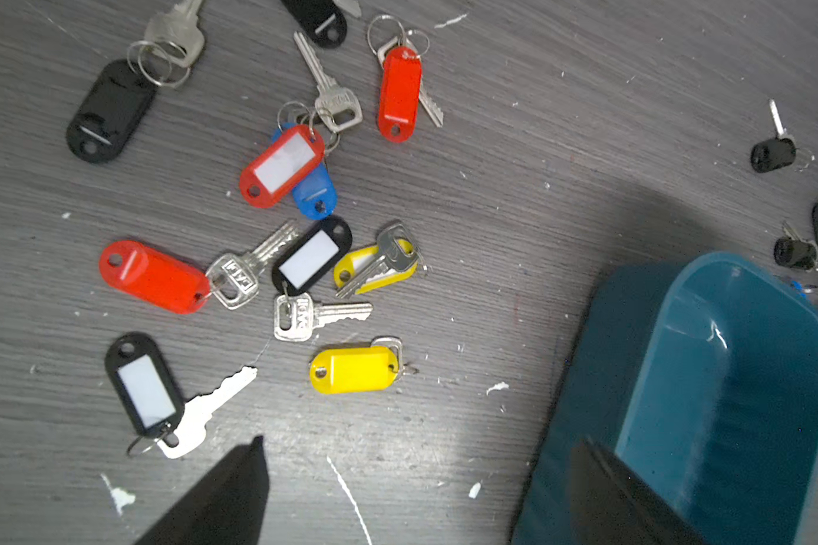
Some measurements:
The remaining forward travel before the fingers are even with the red-tagged key at (x=147, y=273) is 10 centimetres.
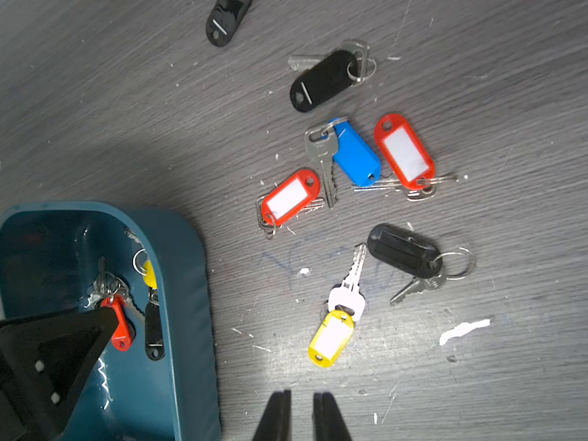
The remaining forward travel before the fingers are even with the yellow-tagged key at (x=338, y=326) is 11 centimetres.
